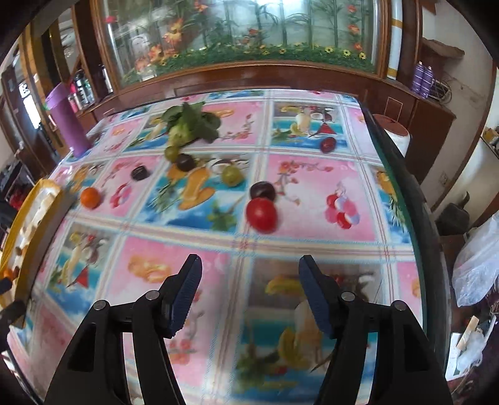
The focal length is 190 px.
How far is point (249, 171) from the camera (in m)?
0.235
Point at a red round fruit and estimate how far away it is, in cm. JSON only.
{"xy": [260, 210], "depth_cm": 16.7}
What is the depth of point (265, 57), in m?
0.823
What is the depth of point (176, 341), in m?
0.122
